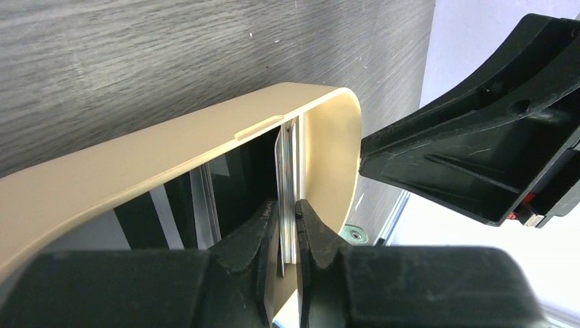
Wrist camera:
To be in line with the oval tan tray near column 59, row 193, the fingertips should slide 2.1 inches left.
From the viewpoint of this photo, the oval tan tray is 2.8 inches away.
